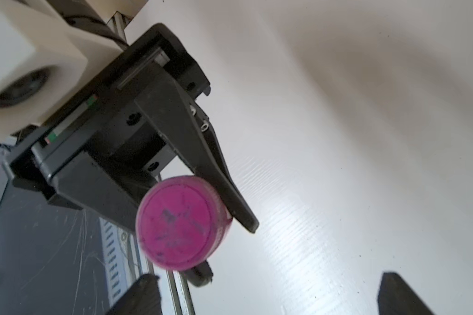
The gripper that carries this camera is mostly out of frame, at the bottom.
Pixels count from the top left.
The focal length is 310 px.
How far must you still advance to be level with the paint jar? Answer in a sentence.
Along where the gripper points, the separation between its tips and the paint jar is 4.2 cm.
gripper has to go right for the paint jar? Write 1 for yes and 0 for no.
0
